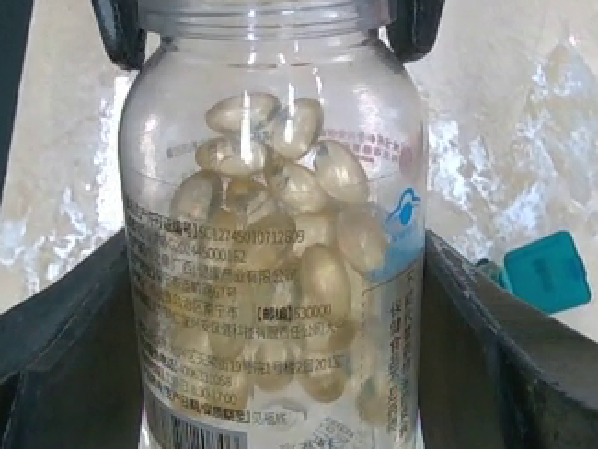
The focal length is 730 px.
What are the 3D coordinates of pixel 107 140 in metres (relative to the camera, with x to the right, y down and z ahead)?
(-0.089, -0.039, 0.335)

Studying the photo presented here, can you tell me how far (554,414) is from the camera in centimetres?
7.0

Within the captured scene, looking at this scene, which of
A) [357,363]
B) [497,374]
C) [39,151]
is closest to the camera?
[497,374]

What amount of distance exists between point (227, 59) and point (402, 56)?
0.032 m

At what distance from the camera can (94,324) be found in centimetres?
9.9

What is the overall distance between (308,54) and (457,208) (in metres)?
0.246

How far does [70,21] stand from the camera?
0.349m

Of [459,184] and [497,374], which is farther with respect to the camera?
[459,184]

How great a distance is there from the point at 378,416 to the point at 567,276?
0.582ft

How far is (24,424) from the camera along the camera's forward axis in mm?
74

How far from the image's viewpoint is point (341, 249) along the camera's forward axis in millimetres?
105

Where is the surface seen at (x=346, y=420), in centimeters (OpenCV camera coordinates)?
(0.7, 3.0, 11.6)

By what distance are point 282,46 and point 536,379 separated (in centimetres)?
5.2

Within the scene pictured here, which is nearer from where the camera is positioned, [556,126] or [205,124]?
[205,124]

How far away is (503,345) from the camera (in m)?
0.090

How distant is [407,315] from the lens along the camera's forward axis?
11.9cm

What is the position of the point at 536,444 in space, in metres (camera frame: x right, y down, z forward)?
(0.024, 0.022, 0.076)

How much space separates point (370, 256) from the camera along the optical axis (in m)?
0.107

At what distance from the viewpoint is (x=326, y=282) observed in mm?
105

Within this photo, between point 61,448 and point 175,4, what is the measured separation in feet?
0.189

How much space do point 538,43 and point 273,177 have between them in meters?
0.295

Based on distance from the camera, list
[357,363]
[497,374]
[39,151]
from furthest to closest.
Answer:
[39,151] → [357,363] → [497,374]

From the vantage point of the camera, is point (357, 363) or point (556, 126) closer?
point (357, 363)
